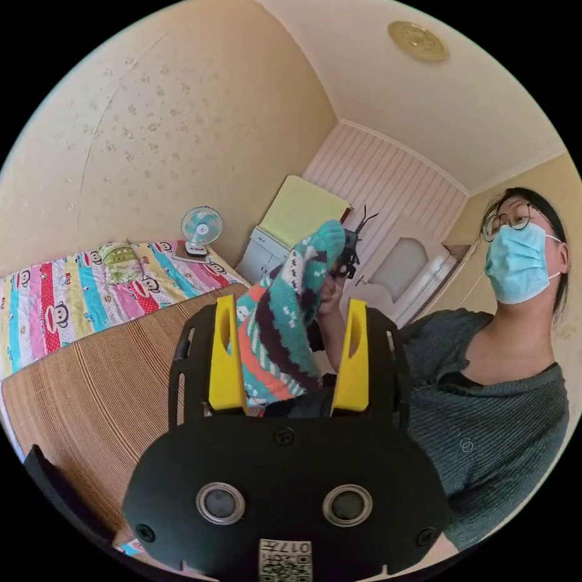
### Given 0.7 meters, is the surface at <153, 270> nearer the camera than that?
No

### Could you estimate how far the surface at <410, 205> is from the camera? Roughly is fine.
~1.9 meters

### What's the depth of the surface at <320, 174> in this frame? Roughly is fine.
~2.2 meters

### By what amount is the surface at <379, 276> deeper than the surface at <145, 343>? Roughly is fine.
~1.6 meters

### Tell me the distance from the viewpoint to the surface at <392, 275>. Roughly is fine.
~2.2 meters

